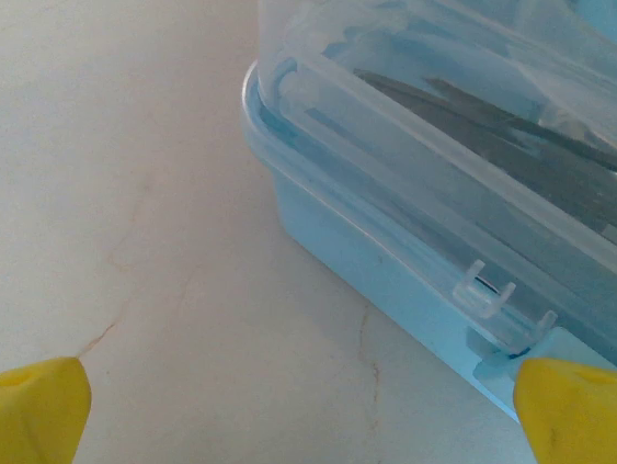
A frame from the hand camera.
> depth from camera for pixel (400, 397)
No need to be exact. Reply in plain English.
165 mm or so.
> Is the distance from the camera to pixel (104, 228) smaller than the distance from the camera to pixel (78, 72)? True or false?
true
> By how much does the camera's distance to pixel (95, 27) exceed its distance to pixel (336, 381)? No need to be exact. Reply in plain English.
Around 88 mm deeper.
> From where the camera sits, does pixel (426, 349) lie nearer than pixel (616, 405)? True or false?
false
